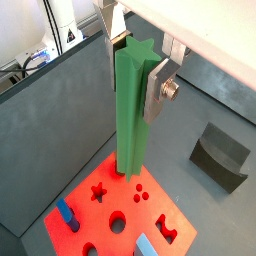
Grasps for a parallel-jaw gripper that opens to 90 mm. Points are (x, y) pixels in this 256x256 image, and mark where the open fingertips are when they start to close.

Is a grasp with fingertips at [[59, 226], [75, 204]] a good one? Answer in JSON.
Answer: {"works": true}

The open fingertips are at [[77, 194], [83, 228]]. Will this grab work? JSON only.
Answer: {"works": false, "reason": "slips"}

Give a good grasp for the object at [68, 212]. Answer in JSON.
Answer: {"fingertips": [[61, 225], [77, 207]]}

